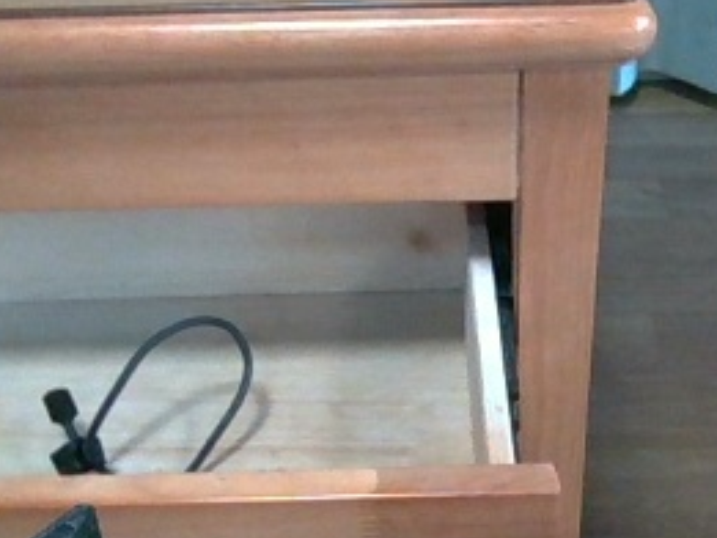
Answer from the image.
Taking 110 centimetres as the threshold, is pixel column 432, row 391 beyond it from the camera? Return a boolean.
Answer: False
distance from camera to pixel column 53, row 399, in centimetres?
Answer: 51.7 centimetres
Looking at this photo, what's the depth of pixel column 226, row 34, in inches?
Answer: 17.2 inches
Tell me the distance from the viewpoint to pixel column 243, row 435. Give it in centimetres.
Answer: 52.3 centimetres
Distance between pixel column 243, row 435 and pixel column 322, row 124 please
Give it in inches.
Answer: 6.2 inches
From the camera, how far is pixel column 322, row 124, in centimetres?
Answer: 46.2 centimetres
